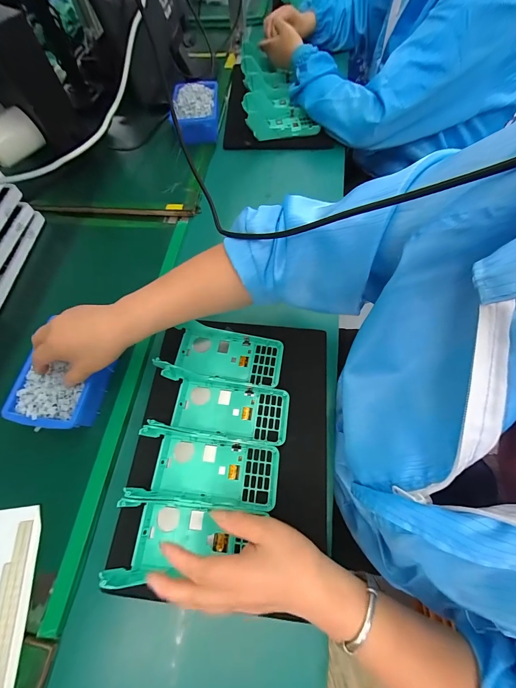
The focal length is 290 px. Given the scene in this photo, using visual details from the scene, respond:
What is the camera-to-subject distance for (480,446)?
0.166 meters

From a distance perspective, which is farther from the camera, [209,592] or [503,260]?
[209,592]

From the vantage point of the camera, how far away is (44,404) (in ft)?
1.160

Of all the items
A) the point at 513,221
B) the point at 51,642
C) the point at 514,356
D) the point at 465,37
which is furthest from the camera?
the point at 465,37

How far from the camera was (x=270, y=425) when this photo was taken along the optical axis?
0.396 meters

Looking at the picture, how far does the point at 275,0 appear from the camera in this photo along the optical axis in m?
1.038

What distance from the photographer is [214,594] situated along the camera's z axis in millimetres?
246

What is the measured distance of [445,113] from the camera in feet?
1.989

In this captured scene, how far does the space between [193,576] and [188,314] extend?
24.5cm

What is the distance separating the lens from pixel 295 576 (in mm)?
248

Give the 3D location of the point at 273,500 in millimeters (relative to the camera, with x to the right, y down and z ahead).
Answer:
(18, 189, 351)

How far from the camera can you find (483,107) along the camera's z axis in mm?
623

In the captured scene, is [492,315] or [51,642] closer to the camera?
[492,315]

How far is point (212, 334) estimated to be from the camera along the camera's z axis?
44.8cm

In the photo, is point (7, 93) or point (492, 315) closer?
point (492, 315)

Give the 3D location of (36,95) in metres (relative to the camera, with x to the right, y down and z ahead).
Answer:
(-0.391, -0.440, 0.500)

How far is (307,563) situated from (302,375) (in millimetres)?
228

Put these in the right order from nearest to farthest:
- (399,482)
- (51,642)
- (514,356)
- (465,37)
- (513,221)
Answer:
(514,356) → (513,221) → (399,482) → (51,642) → (465,37)

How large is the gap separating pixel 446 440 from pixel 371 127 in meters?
0.635

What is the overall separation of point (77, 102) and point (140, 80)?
0.768 ft

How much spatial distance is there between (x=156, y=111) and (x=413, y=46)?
1.799 ft

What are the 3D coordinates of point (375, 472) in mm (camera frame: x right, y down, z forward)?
(109, 118, 268)

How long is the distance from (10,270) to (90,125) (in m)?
0.359
